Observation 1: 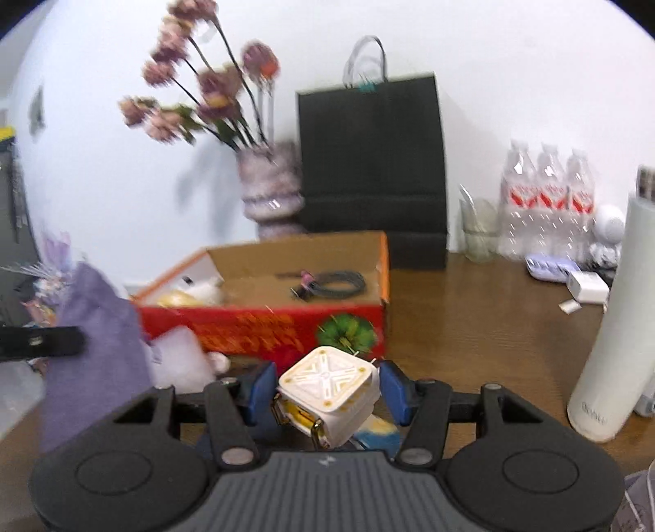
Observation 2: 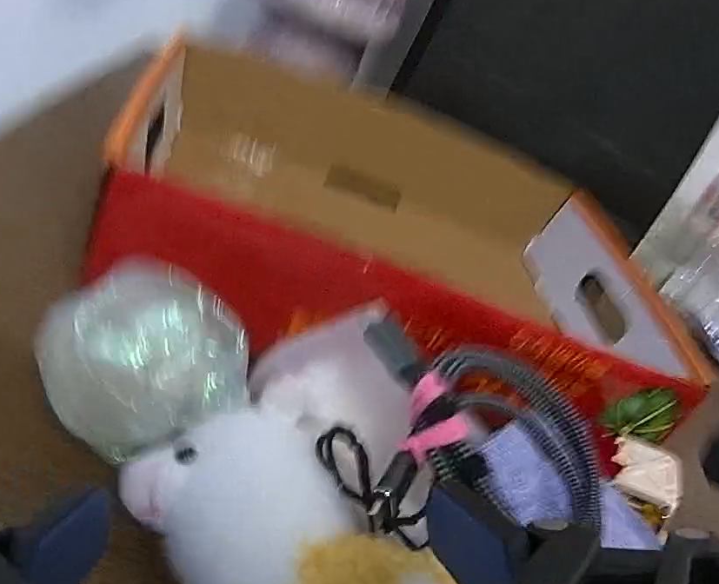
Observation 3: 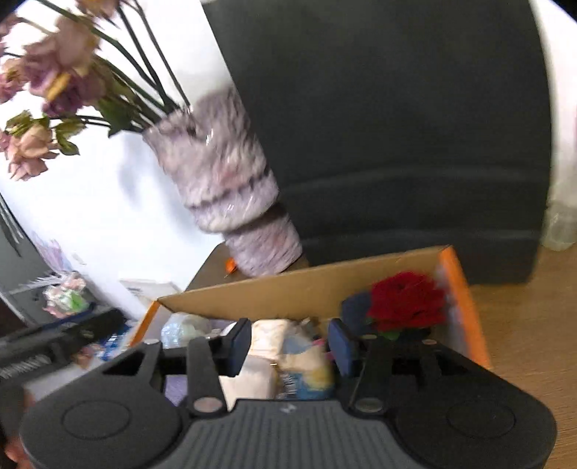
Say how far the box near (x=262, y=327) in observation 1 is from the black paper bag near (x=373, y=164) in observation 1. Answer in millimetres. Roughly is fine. 324
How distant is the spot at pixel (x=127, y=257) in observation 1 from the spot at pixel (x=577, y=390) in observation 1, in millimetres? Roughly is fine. 1355
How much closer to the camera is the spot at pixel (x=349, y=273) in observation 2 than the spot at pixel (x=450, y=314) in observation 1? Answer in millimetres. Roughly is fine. 112
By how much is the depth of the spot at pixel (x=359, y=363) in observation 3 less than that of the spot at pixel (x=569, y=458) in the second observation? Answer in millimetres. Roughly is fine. 162
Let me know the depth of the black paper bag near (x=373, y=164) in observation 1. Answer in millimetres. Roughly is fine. 463
